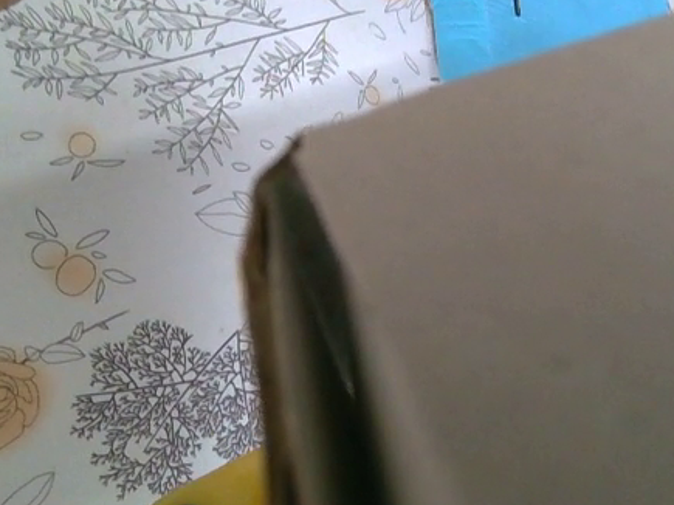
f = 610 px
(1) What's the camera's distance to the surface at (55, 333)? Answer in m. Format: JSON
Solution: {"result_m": 0.194}
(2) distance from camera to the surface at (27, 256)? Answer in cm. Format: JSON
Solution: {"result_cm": 19.1}
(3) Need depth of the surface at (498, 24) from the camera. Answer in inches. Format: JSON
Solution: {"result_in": 12.4}
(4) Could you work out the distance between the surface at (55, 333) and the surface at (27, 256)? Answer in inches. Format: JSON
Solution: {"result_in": 1.0}
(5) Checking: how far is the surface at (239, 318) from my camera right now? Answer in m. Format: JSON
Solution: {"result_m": 0.230}
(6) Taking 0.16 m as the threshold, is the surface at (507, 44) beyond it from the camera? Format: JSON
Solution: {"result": true}
